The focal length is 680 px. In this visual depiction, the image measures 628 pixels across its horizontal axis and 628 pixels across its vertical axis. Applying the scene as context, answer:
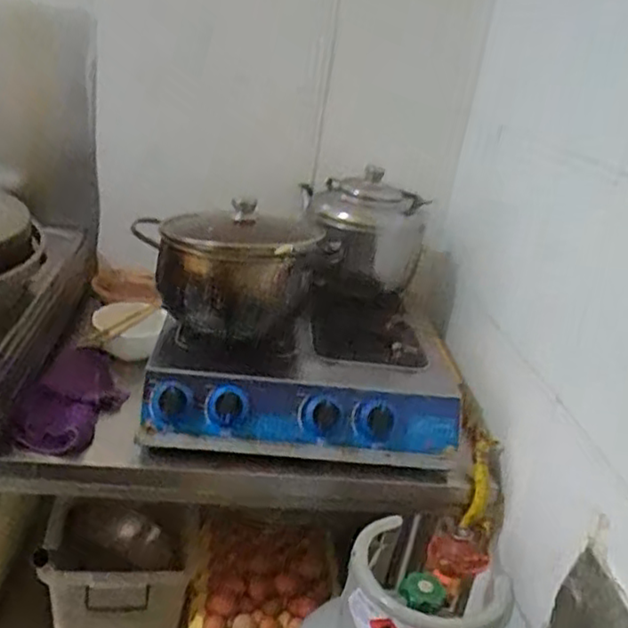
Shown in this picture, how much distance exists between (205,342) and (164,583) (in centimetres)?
43.5

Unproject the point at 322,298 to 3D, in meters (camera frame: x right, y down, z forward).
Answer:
(0.016, -0.029, 1.285)

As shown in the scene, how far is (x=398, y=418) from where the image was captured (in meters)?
0.988

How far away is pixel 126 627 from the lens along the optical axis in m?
1.146

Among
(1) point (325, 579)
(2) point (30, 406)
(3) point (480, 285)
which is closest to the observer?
(2) point (30, 406)

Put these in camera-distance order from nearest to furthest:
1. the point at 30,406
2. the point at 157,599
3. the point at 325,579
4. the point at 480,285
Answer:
the point at 30,406 < the point at 157,599 < the point at 325,579 < the point at 480,285

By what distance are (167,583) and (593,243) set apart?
3.018ft

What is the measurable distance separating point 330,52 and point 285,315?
1.691 feet

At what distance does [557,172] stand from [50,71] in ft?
3.027

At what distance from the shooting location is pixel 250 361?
1.028m

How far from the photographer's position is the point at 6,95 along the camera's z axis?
1287 millimetres

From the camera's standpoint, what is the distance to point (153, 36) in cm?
151.0

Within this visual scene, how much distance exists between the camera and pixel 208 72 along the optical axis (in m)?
1.451

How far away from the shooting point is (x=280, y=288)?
99.4 centimetres

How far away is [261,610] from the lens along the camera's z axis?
4.043ft

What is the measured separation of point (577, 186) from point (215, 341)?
59.9cm

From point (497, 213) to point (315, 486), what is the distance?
2.010 ft

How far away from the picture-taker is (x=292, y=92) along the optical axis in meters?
1.302

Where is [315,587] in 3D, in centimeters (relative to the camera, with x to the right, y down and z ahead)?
(0.2, 51.6, 127.6)

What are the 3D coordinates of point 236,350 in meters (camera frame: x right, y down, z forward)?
(-0.117, 0.054, 1.023)

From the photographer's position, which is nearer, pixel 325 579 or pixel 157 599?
pixel 157 599

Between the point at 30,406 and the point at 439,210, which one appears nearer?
the point at 30,406

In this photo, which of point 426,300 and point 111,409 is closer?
point 111,409
